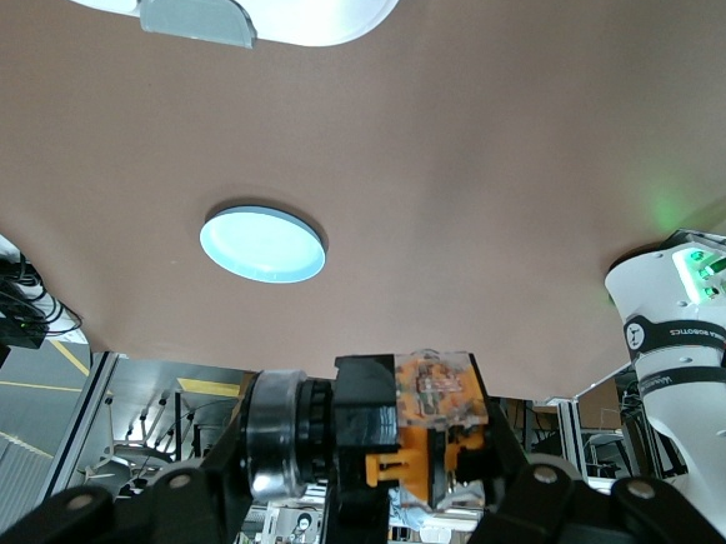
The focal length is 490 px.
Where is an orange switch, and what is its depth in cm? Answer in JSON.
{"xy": [427, 419], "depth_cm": 12.4}
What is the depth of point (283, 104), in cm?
51.8
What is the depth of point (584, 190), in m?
0.612
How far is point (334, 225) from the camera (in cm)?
69.3
